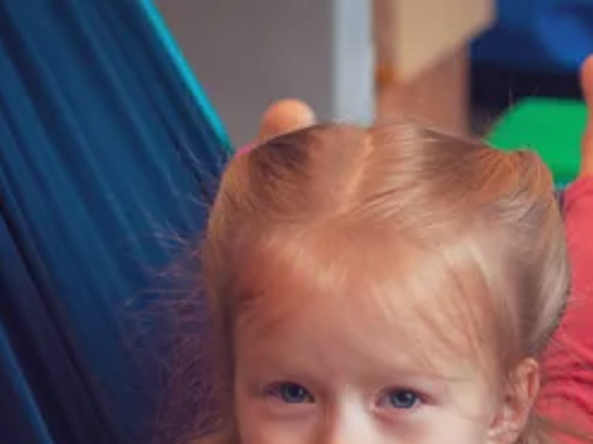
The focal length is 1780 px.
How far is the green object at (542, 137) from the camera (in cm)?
349.4
